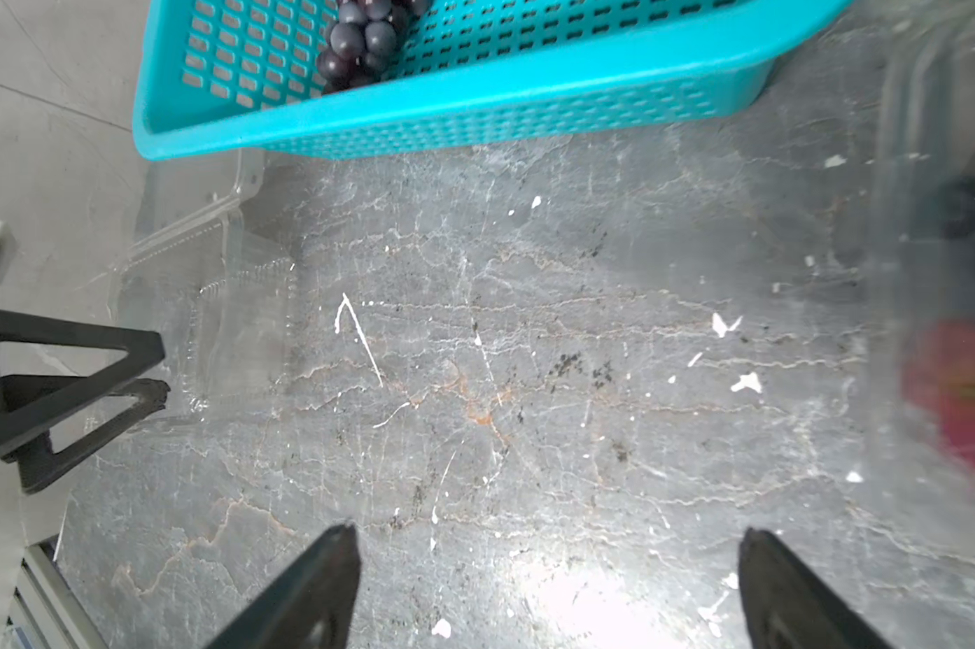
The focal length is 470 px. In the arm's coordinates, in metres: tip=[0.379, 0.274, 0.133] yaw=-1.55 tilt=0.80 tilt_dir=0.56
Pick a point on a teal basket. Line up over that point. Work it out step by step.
Teal basket: pixel (490, 94)
Spot straight below the gripper: (690, 463)
Gap right in the image: about -0.030 m
Gap up in the image: about 0.111 m
Image right, in the arm's axes = (cos(yaw), sin(yaw)) = (cos(-1.55), sin(-1.55)) = (0.021, -1.000)
Image up, in the arm's axes = (-sin(yaw), cos(yaw)) = (1.000, 0.021)
Move = gap right * image right + gap up * image up = -0.030 * (0.021, -1.000) + 0.111 * (1.000, 0.021) = (0.110, 0.032) m
Target = tip + move = (0.379, 0.274) + (0.110, 0.032) = (0.489, 0.306) m
Length of the move = sqrt(0.110^2 + 0.032^2) = 0.115 m
Already lined up (within 0.02 m)? 0.115 >= 0.02, so no
